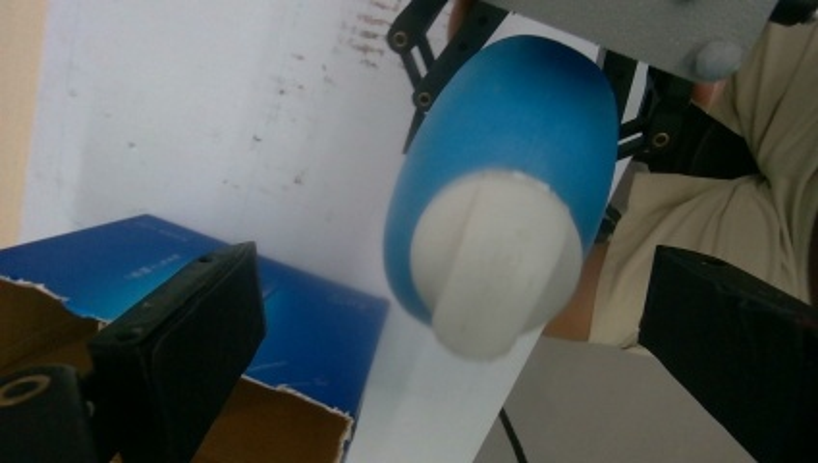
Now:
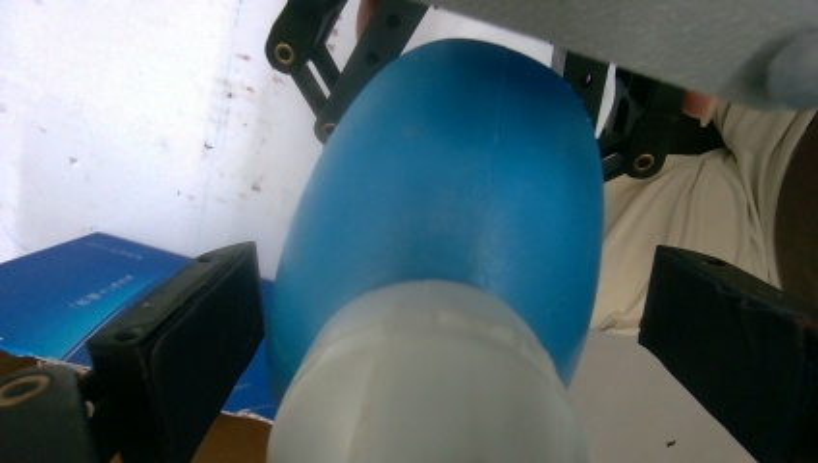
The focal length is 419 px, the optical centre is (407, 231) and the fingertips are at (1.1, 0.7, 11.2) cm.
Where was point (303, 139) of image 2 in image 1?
[347, 138]
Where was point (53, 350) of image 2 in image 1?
[110, 313]
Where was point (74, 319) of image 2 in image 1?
[127, 289]
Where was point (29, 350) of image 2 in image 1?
[91, 311]
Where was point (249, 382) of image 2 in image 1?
[285, 360]
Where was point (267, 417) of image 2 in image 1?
[304, 393]
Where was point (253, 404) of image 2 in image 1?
[290, 380]
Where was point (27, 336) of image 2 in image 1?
[88, 300]
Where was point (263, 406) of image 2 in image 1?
[299, 383]
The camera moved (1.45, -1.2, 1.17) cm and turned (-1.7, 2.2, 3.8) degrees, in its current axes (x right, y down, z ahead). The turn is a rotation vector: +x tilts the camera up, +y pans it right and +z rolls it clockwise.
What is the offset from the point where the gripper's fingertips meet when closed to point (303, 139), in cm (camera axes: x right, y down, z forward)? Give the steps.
In image 1: (347, 138)
Lens distortion: small
With the camera's turn undone = (347, 138) rotated by (1.7, -2.2, -3.8) degrees = (323, 129)
Parallax in x = 323 - 303 = 20 px
Pixels from centre = 323 - 407 = -84 px
Depth = (focal length × move right - pixels from centre × move ahead) / parallax = (419 × 1.45 - (-84) × 1.17) / 20 = (607.55 - (-98.28)) / 20 = 705.83 / 20 = 35.3 cm
Right of the camera = (x - centre x) × depth / focal length = (303 - 407) × 35.3 / 419 = -8.8 cm
Down from the camera = (y - centre y) × depth / focal length = (139 - 231) × 35.3 / 419 = -7.8 cm
From the fingertips = (right, down, depth) - fingertips = (-8.8, -7.8, 35.3) - (1.1, 0.7, 11.2) = (-9.9, -8.5, 24.1) cm
Between the fingers? no
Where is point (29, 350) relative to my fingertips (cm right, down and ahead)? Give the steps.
In image 1: (91, 311)
Lens distortion: small
With the camera's turn undone = (91, 311) rotated by (1.7, -2.2, -3.8) degrees = (73, 322)
Parallax in x = 73 - 29 = 44 px
Pixels from centre = 73 - 407 = -334 px
Depth = (focal length × move right - pixels from centre × move ahead) / parallax = (419 × 1.45 - (-334) × 1.17) / 44 = (607.55 - (-390.78)) / 44 = 998.33 / 44 = 22.7 cm
Right of the camera ≈ -20.7 cm
Down from the camera ≈ 6.5 cm
From the fingertips = (right, down, depth) - fingertips = (-20.7, 6.5, 22.7) - (1.1, 0.7, 11.2) = (-21.8, 5.8, 11.5) cm
Between the fingers? no
